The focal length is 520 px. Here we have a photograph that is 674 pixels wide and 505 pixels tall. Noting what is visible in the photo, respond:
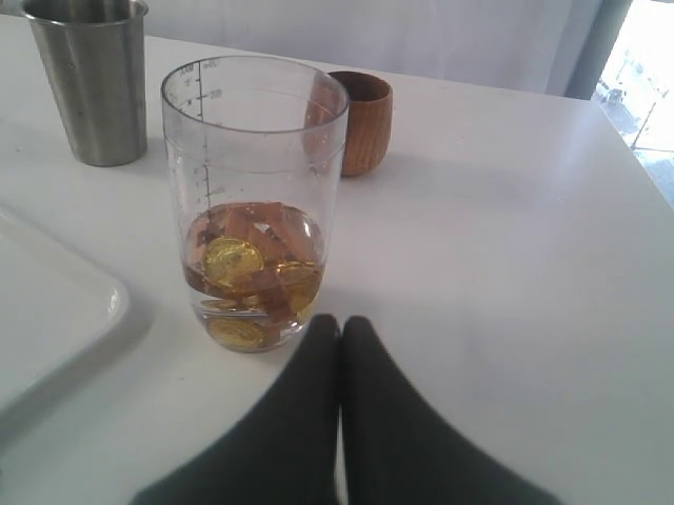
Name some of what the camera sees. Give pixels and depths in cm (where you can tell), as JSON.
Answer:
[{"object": "wooden cup", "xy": [362, 120], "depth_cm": 42.9}, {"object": "steel tumbler", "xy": [93, 79], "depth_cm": 40.1}, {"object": "clear measuring cup", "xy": [254, 201]}]

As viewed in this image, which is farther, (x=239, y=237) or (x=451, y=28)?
(x=451, y=28)

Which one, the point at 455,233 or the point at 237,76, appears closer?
the point at 237,76

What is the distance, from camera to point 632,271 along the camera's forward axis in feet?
1.361

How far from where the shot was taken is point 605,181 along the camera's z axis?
53.0cm

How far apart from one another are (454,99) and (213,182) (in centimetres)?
50.4

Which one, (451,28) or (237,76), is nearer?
(237,76)

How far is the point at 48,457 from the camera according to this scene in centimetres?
25.1

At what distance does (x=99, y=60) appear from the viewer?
392 millimetres

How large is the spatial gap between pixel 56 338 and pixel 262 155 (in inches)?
7.27

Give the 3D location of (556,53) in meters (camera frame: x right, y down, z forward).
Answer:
(0.309, -0.249, 0.734)

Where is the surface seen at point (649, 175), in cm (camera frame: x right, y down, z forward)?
(33.0, -5.8, 55.2)

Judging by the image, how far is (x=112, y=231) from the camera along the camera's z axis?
1.268 ft

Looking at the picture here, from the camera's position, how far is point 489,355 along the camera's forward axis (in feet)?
1.084

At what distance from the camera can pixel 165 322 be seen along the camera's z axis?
0.324m

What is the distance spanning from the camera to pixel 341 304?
351 mm

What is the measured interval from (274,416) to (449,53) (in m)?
0.736

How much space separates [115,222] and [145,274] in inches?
2.59
